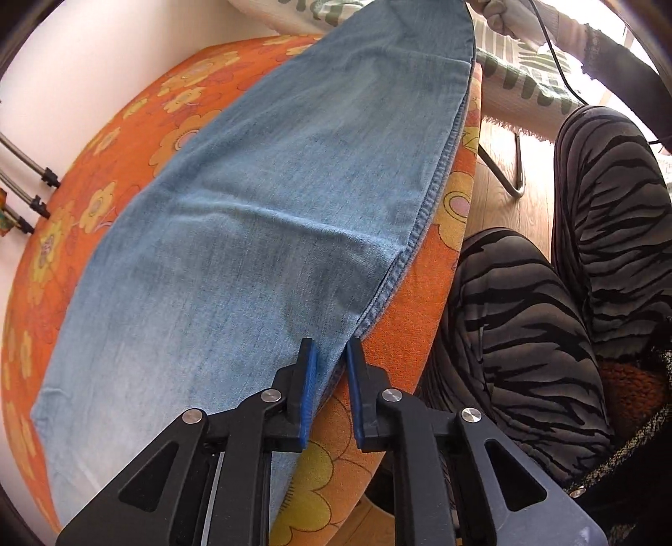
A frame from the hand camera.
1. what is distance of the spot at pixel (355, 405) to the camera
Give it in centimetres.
Approximately 7.9 cm
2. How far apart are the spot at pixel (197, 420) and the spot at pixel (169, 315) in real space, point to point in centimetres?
Approximately 9.9 cm
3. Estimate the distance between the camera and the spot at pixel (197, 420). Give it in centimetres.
Approximately 6.3 cm
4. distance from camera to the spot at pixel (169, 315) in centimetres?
Approximately 13.8 cm
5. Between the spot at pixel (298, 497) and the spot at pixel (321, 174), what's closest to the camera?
The spot at pixel (298, 497)
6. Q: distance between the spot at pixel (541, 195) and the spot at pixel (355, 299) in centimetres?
Approximately 84.6 cm
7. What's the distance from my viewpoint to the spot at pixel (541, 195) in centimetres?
Approximately 58.7 cm
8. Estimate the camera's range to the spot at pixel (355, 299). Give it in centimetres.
Approximately 12.7 cm
